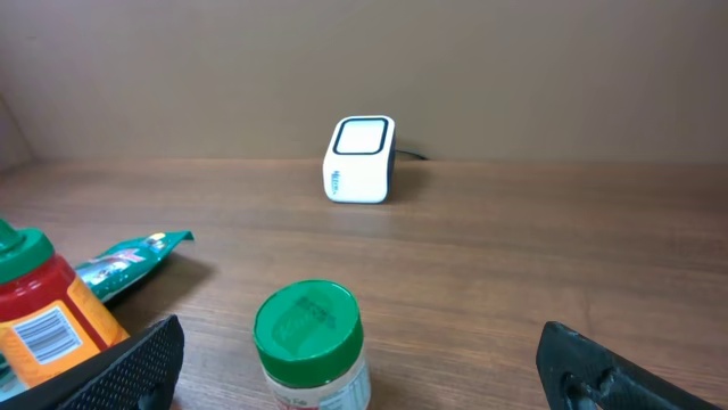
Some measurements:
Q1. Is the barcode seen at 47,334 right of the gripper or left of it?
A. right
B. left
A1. B. left

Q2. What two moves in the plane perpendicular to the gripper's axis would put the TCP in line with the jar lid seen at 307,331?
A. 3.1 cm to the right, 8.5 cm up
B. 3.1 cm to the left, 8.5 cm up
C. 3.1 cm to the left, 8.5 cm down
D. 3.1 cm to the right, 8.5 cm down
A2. C. 3.1 cm to the left, 8.5 cm down

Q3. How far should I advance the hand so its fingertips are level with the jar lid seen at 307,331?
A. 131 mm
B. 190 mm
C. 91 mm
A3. C. 91 mm

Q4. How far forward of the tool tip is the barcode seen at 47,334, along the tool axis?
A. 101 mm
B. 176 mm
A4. A. 101 mm

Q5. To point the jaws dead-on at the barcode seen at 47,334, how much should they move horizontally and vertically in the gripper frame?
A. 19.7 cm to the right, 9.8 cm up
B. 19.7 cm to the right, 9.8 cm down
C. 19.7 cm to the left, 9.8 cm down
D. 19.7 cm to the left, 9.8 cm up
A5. C. 19.7 cm to the left, 9.8 cm down

